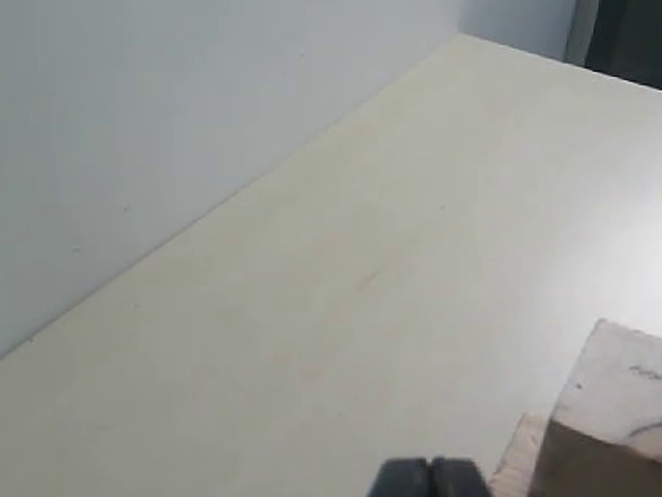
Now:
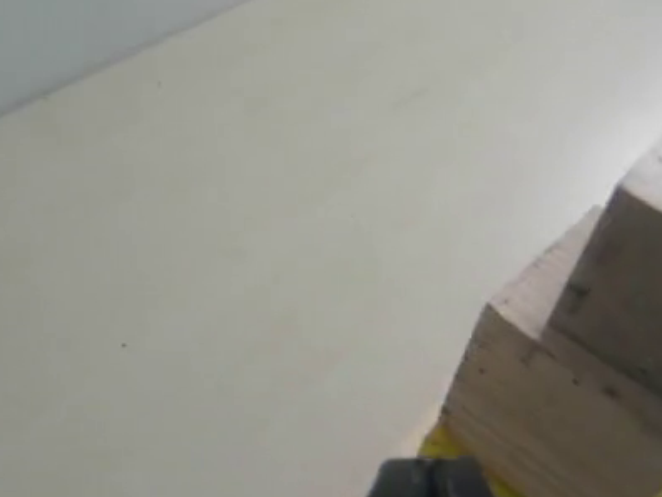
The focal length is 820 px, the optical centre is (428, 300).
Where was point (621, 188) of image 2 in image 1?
[552, 418]
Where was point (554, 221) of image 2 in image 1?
[517, 374]
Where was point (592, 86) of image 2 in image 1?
[527, 239]
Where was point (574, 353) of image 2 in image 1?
out of view
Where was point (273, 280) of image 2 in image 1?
[267, 486]
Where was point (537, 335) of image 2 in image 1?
out of view
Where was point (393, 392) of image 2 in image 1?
out of view
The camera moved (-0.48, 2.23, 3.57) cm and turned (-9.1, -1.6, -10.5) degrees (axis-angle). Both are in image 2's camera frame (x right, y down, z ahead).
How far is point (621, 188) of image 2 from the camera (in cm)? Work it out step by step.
Same point in image 1: (552, 418)
Lens distortion: small
With the camera's turn undone = (552, 418) rotated by (9.1, 1.6, 10.5) degrees = (562, 310)
Parallax in y = 310 − 188 = 122 px
Pixels from centre = 310 − 300 = 10 px
Depth = (focal length × move down − pixels from centre × move ahead) ÷ parallax = (820 × 2.23 − 10 × 3.57) ÷ 122 = (1828.6 − 35.7) ÷ 122 = 1792.9 ÷ 122 = 14.7 cm
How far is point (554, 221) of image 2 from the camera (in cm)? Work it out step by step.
Same point in image 1: (517, 374)
Lens distortion: small
With the camera's turn undone = (517, 374) rotated by (9.1, 1.6, 10.5) degrees = (537, 261)
Parallax in y = 261 − 221 = 40 px
Pixels from centre = 261 − 300 = -39 px
Depth = (focal length × move down − pixels from centre × move ahead) ÷ parallax = (820 × 2.23 − (-39) × 3.57) ÷ 40 = (1828.6 − (-139.23)) ÷ 40 = 1967.83 ÷ 40 = 49.2 cm
